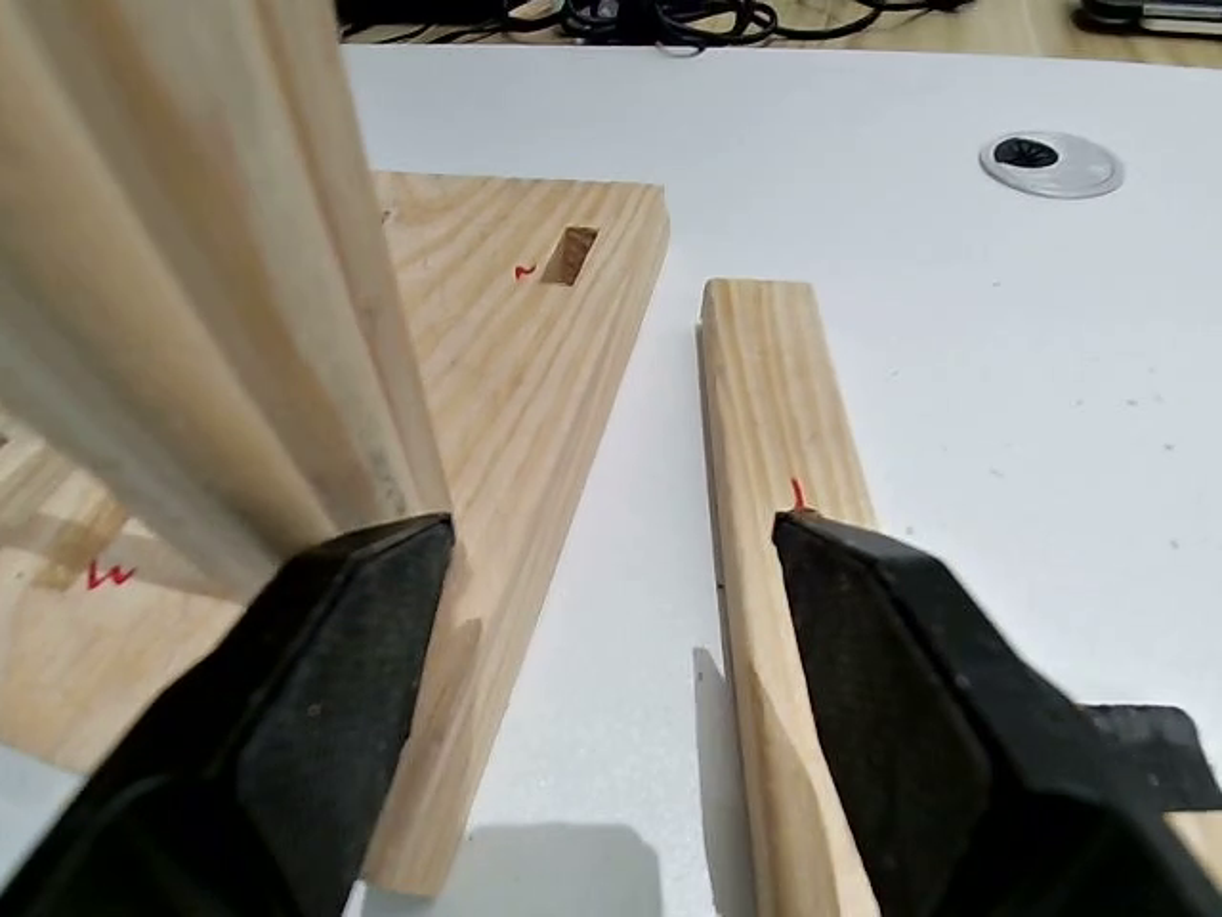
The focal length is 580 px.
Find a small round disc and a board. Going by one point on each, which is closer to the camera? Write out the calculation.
Small round disc: at (1045, 163), depth ≈ 26.2 cm
Board: at (524, 344), depth ≈ 18.3 cm
Comparison: 18.3 < 26.2
Closer: board
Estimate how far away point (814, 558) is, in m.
0.085
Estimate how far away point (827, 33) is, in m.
0.392
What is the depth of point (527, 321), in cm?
18.9
